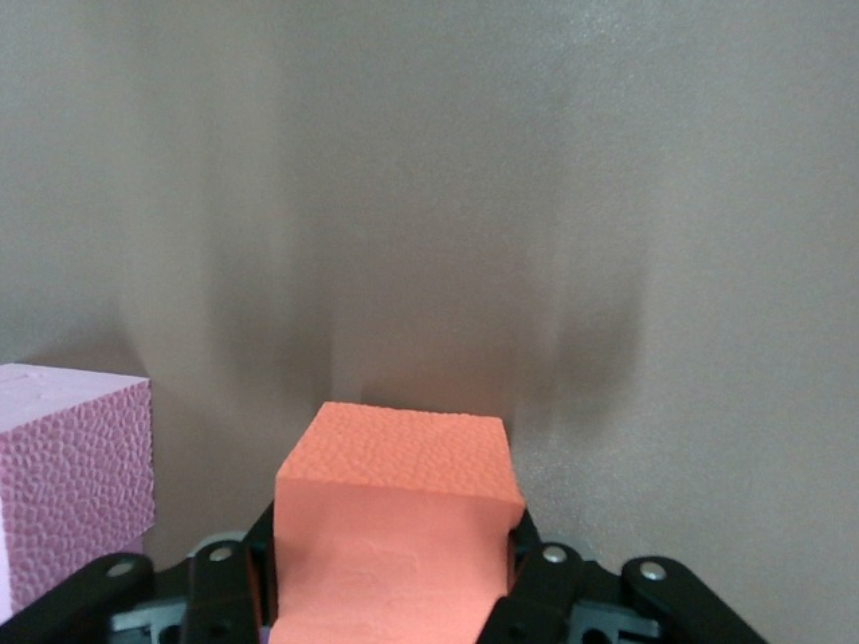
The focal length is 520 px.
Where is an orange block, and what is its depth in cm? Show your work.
Pixel: (400, 503)
Edge pixels: (275, 522), (509, 530)
Span in the image = sqrt((509 - 275)^2 + (530 - 522)^2) = 234 px
True span: about 5.4 cm
Distance from the camera = focal length * true span / span in the image = 520 * 5.4 / 234 = 12.0 cm
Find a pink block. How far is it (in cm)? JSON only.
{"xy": [75, 428], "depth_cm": 16.4}
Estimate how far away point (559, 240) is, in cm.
16.3
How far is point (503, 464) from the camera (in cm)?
13.7
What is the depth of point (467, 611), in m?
0.123
